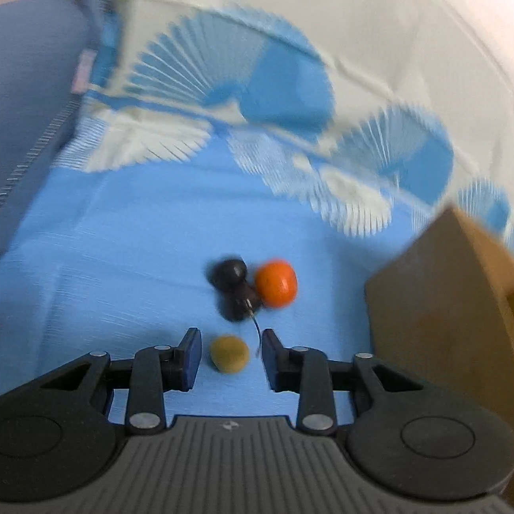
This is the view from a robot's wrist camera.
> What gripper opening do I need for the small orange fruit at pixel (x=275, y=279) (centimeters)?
3.3 centimeters
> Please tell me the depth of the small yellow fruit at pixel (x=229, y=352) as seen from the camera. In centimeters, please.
18.4 centimeters
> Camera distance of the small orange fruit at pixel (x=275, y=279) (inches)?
8.8 inches
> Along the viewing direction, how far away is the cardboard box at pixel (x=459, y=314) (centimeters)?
17.1 centimeters
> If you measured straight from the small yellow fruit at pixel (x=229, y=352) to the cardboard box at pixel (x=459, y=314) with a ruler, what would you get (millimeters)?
175 millimeters
